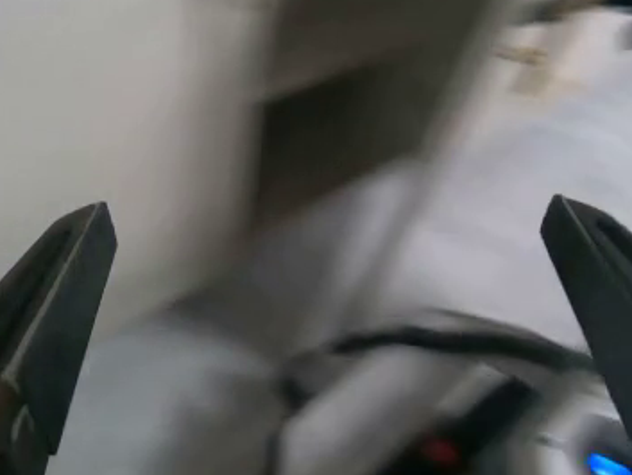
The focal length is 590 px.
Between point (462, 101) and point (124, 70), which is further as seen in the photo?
point (462, 101)

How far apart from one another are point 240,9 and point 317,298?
46.6 cm

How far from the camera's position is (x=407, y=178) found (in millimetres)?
1038

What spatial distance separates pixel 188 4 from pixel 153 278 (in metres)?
0.432

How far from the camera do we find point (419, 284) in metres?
0.945

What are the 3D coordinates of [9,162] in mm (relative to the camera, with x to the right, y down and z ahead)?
(-278, -68, 518)

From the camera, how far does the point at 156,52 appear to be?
537 millimetres

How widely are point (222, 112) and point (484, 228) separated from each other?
54.6 cm

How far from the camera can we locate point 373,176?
3.222ft

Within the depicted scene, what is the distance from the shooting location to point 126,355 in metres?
0.792

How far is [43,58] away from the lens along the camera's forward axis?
46.4 centimetres

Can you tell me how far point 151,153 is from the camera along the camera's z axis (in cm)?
63.5

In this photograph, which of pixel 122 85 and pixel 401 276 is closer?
pixel 122 85

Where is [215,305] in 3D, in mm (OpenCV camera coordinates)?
(-148, 100, 858)

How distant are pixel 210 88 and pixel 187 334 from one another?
1.207 feet

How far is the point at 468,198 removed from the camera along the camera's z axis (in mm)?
1042

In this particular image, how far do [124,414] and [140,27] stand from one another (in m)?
0.499

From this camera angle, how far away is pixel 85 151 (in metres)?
0.569

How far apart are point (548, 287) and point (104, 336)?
71.3 centimetres

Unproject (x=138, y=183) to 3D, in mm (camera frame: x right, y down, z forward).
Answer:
(-202, -61, 658)
